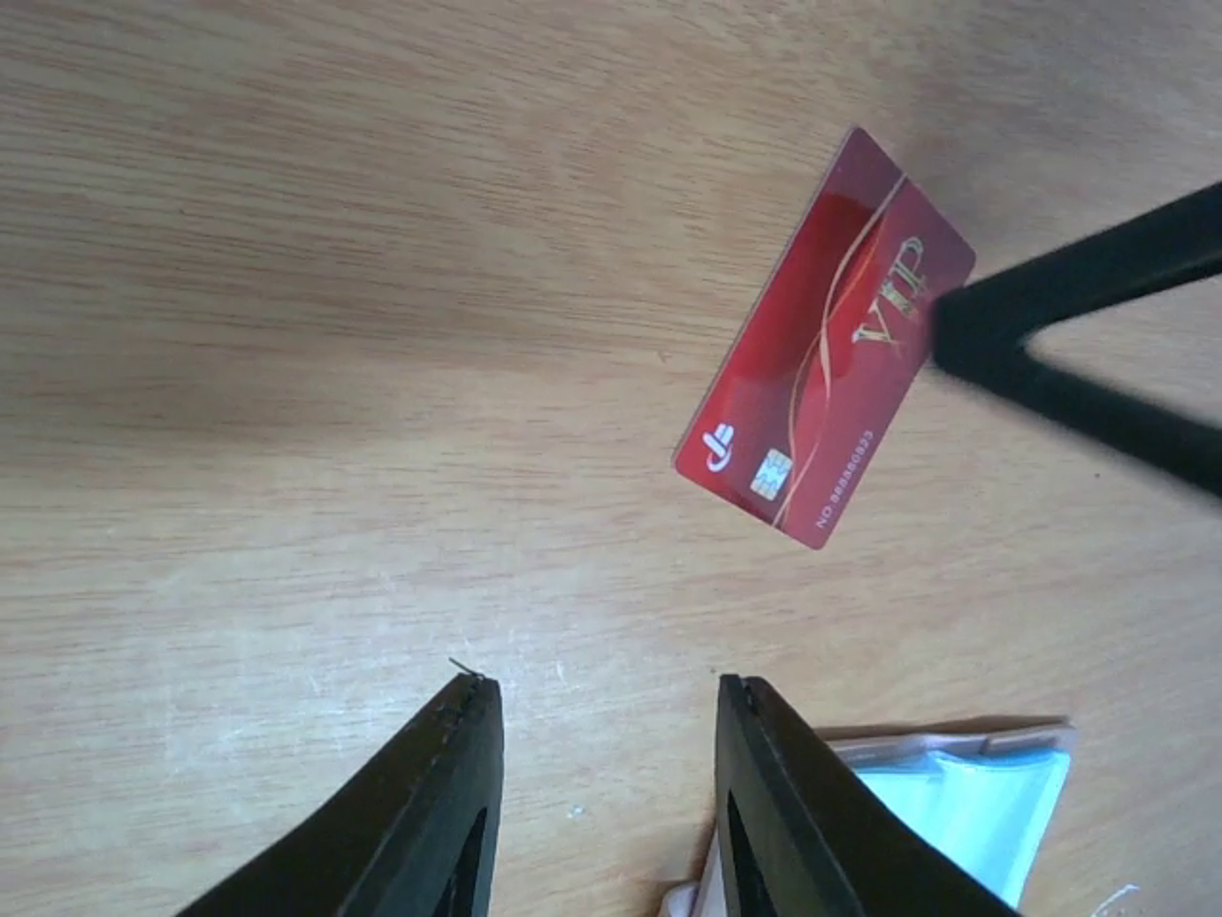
- camera range to the red card: 6.9 in
- the red card len: 3.4 in
